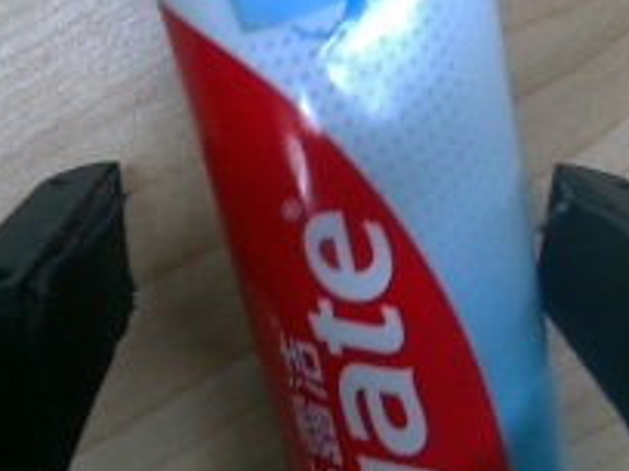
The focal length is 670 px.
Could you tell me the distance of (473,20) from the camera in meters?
0.07

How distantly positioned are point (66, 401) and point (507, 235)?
5.2 cm

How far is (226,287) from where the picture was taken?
0.11 metres

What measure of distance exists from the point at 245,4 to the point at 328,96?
0.01 m

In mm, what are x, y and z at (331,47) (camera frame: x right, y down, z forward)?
(2, -20, 72)

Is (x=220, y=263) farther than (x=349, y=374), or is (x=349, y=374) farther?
(x=220, y=263)

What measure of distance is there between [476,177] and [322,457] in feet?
0.12

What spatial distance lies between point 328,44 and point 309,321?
30mm

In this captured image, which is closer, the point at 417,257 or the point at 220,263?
the point at 417,257

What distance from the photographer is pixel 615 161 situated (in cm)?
11.0

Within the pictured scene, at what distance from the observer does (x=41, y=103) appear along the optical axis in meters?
0.10

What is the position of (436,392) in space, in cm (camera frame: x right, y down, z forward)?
(1.4, 1.8, 7.9)

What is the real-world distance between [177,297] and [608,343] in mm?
64

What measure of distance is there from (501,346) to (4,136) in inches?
3.07

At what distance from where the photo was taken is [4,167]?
10.2 centimetres

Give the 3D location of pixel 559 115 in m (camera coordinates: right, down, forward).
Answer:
(0.039, -0.019, 0.108)

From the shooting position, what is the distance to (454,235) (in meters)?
0.08

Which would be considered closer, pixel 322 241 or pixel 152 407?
pixel 322 241

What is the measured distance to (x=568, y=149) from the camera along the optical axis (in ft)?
0.36

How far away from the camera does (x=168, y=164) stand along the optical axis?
0.342 feet

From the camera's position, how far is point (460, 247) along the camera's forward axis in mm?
78
